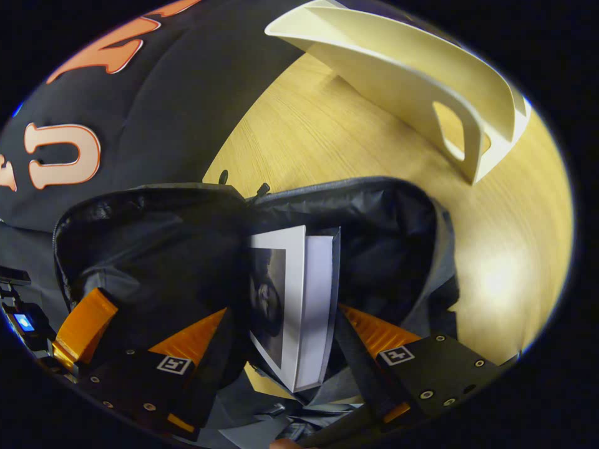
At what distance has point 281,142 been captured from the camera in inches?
13.83

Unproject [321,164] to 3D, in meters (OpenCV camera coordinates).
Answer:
(0.034, -0.099, 0.284)

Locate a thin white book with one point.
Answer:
(302, 305)

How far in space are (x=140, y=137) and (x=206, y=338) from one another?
556 mm

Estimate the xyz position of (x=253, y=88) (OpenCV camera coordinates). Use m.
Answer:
(-0.111, -0.435, 0.430)

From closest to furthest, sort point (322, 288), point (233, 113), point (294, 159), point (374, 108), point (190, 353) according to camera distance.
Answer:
point (190, 353)
point (322, 288)
point (374, 108)
point (294, 159)
point (233, 113)

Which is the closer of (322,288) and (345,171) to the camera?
(322,288)

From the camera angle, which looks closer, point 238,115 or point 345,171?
point 345,171

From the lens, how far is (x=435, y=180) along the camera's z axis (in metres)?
0.173

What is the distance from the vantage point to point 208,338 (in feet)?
0.296

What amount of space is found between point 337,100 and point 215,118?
1.151 ft

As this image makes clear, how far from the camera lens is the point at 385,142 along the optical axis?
21.5 centimetres

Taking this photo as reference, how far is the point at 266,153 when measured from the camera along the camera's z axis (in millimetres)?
381

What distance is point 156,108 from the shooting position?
316 mm

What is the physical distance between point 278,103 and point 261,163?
169 millimetres

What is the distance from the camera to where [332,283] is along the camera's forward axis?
0.392 ft

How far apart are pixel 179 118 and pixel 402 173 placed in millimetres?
515

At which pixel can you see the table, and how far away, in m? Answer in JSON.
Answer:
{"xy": [321, 137], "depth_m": 0.284}

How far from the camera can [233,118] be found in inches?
18.48

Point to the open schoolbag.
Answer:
(409, 212)
